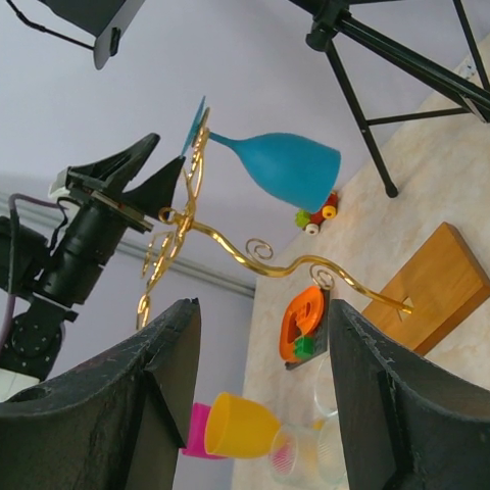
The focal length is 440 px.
The black tripod stand at pixel (475, 99) lies roughly 36.6 cm from the fingertips.
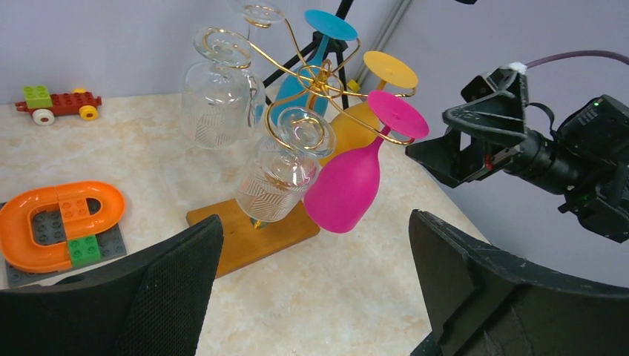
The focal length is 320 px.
The orange toy track at pixel (35, 259) lies roughly 44.4 cm from the fingertips.
